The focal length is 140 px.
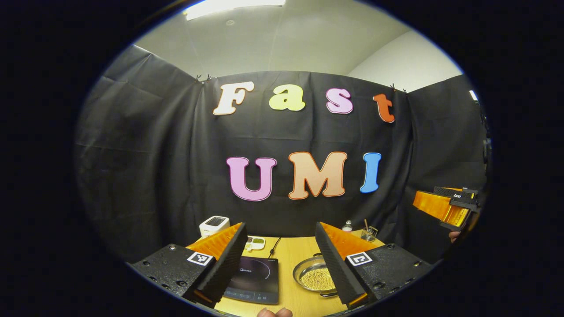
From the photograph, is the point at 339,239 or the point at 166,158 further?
the point at 166,158

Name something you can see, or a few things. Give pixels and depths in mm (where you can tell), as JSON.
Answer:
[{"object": "white boxy appliance", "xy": [214, 226], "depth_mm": 629}, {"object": "small white bottle", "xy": [347, 226], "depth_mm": 654}, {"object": "glass jar", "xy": [369, 234]}, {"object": "dark induction cooktop", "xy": [254, 279]}, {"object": "pot", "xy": [315, 278]}]

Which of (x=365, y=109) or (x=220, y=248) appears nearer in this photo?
(x=220, y=248)

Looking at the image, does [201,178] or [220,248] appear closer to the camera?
[220,248]

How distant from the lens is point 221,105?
837 mm

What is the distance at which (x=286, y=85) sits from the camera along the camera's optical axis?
80.5 centimetres

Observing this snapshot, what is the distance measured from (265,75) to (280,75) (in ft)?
0.368

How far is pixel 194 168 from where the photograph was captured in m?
0.838

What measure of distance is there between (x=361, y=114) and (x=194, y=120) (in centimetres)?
117.2

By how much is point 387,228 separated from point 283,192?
90.3 centimetres

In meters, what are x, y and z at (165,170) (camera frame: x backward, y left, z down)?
(-0.624, 0.705, 0.059)

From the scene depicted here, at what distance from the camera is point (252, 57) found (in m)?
1.200

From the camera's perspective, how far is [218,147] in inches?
32.92

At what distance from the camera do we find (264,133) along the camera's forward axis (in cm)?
81.5

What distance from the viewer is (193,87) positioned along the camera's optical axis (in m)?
0.805

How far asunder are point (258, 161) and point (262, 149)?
0.273 ft

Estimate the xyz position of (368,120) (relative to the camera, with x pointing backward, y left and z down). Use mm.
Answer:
(-764, -557, -309)

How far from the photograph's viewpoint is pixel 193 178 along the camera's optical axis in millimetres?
832
